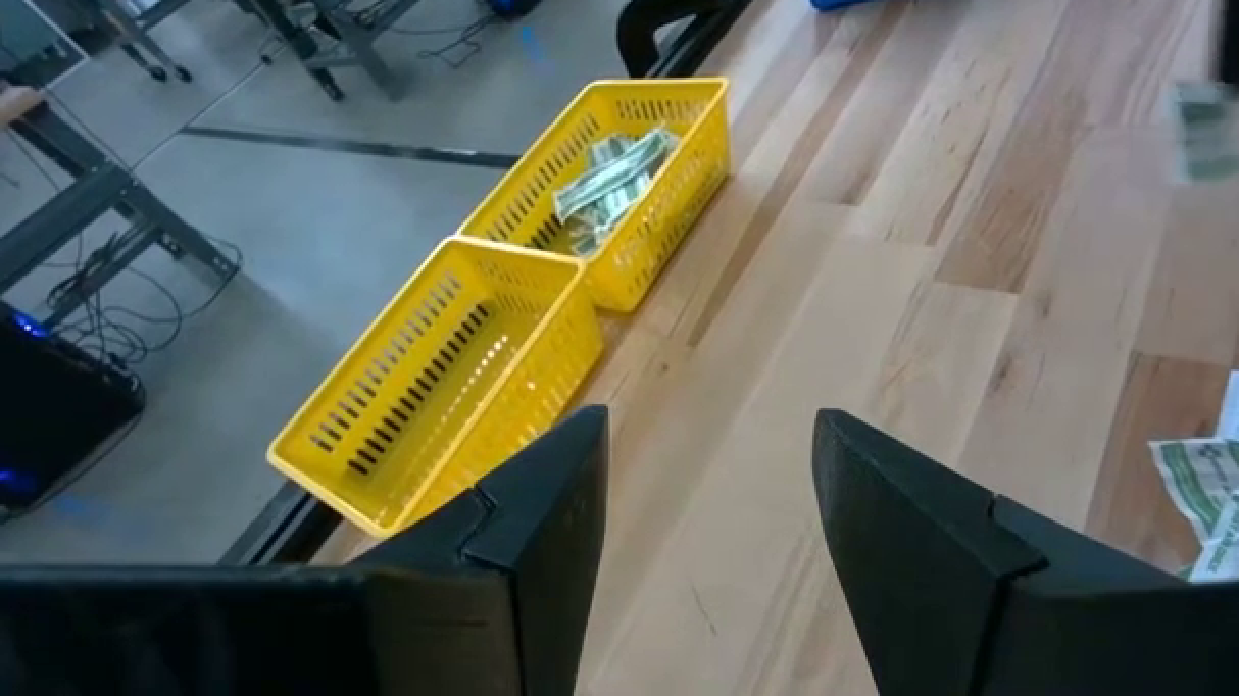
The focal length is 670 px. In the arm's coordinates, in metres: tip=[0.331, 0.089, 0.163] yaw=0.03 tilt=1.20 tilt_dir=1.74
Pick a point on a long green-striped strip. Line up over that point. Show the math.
Long green-striped strip: pixel (1199, 503)
Going straight down, the gripper lands: below the image
Gap right in the image ≈ 0.122 m
Gap up in the image ≈ 0.049 m
Image right, in the arm's axes = (cos(yaw), sin(yaw)) = (cos(0.03), sin(0.03)) = (1.000, 0.030)
Image up, in the arm's axes = (-sin(yaw), cos(yaw)) = (-0.030, 1.000)
Move = gap right × image right + gap up × image up = 0.122 × (1.000, 0.030) + 0.049 × (-0.030, 1.000) = (0.121, 0.053) m
Target = tip + move = (0.331, 0.089) + (0.121, 0.053) = (0.452, 0.142) m
Length of the move = √(0.121² + 0.053²) = 0.132 m
Lined up before the move (within 0.02 m)? 0.132 ≥ 0.02, so no
